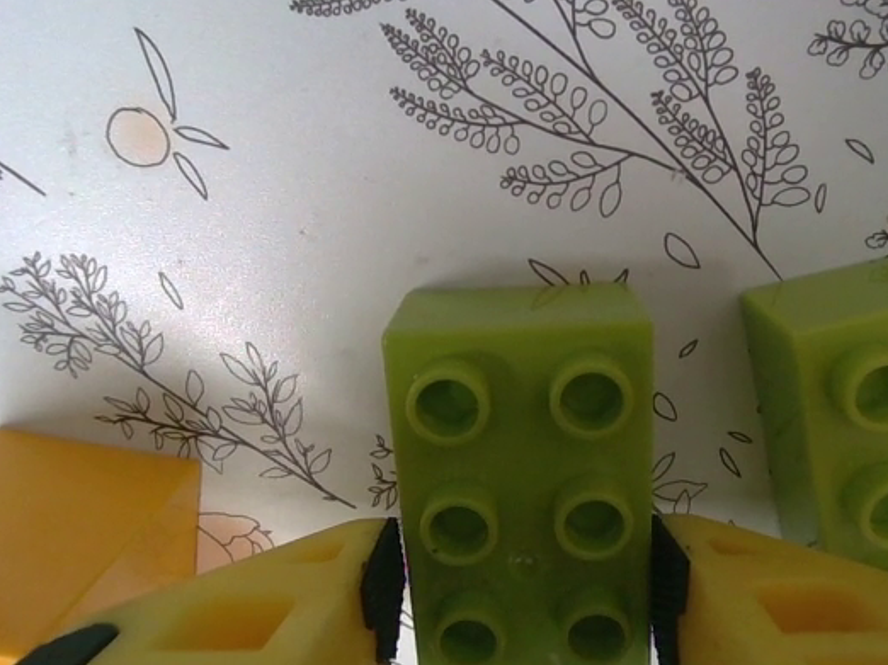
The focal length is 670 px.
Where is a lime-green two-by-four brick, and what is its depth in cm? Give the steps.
Location: (521, 446)
Edges: (400, 493), (650, 493)
Size in the image = 650 − 400 = 250 px
True size ≈ 3.1 cm
Distance = focal length × true size ÷ size in the image = 670 × 3.1 ÷ 250 = 8.3 cm
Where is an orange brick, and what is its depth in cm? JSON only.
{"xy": [62, 524], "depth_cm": 8.3}
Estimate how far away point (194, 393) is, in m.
0.099
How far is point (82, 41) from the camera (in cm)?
8.6
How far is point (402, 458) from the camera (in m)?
0.081
